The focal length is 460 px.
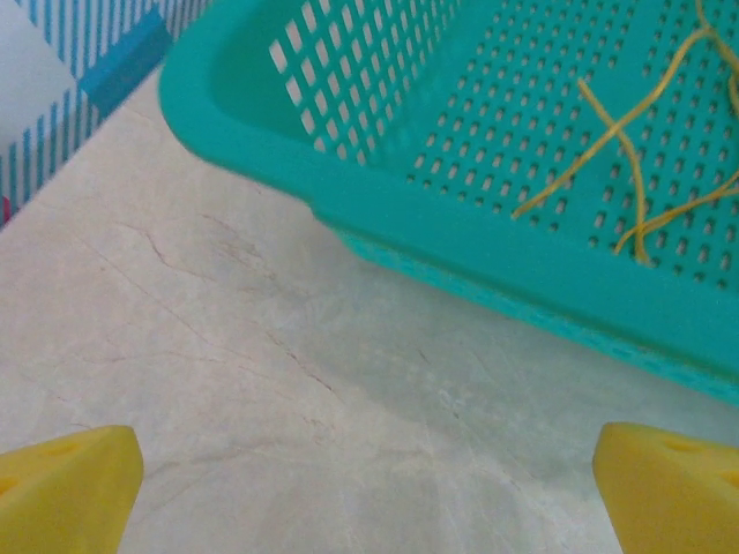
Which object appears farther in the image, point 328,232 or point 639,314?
point 328,232

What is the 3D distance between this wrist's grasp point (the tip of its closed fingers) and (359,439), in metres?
0.09

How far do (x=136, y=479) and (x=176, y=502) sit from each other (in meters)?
0.09

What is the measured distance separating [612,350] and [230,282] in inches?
6.47

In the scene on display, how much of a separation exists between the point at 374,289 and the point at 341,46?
0.10 m

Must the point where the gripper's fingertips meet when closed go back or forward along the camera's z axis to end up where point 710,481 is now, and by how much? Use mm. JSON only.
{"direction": "back", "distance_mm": 26}

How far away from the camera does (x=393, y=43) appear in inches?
8.18

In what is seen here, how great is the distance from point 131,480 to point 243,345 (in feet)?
0.35

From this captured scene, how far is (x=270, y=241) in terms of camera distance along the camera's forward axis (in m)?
0.22

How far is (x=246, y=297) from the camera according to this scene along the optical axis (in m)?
0.21

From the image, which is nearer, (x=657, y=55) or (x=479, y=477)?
(x=479, y=477)

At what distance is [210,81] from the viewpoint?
121 mm

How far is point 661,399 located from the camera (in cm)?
17.6

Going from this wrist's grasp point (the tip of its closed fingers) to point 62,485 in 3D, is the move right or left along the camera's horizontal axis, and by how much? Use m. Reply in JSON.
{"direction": "left", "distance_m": 0.049}

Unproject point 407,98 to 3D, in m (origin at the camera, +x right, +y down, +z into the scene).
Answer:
(0.023, -0.093, 0.233)

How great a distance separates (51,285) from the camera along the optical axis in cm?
21.8

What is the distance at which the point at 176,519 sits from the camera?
169 millimetres

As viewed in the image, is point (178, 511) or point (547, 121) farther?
point (547, 121)

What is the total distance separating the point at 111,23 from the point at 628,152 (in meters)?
0.34

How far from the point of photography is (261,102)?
0.14 m

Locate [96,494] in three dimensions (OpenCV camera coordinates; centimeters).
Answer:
(-4.8, 3.9, 8.0)

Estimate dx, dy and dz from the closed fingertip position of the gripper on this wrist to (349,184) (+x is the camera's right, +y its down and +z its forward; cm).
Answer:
(-0.4, -5.6, 0.8)

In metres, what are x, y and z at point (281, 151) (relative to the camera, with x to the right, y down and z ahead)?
(-0.019, -0.030, 0.106)

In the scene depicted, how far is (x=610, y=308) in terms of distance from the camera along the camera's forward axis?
0.09 m

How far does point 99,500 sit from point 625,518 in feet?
0.32

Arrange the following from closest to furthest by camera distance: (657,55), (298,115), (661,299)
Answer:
(661,299) < (298,115) < (657,55)

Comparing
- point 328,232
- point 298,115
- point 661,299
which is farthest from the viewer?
point 328,232
